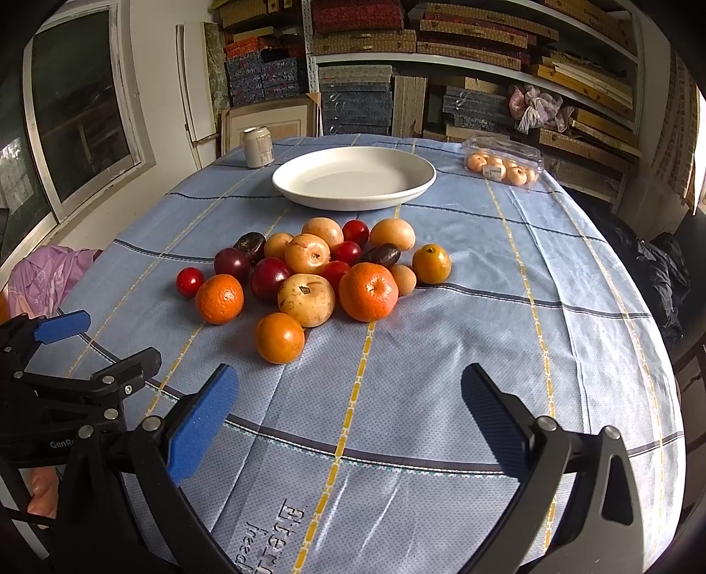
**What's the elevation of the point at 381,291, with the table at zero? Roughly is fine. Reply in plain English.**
Relative to the table, the height of the point at 381,291 is 3 centimetres.

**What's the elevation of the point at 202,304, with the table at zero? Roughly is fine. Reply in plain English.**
The point at 202,304 is 3 centimetres above the table.

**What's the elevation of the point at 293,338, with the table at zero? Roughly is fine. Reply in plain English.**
Measured up from the table, the point at 293,338 is at 3 centimetres.

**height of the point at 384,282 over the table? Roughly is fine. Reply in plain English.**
Measured up from the table, the point at 384,282 is at 3 centimetres.

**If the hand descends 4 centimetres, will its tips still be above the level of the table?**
yes

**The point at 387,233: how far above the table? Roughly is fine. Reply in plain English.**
The point at 387,233 is 3 centimetres above the table.

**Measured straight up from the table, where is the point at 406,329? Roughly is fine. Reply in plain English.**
The point at 406,329 is 0 centimetres above the table.

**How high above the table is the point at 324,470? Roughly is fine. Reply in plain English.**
The point at 324,470 is 0 centimetres above the table.

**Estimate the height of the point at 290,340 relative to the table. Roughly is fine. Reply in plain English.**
Relative to the table, the height of the point at 290,340 is 3 centimetres.

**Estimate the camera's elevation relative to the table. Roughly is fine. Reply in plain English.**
The lens's height over the table is 18 centimetres.

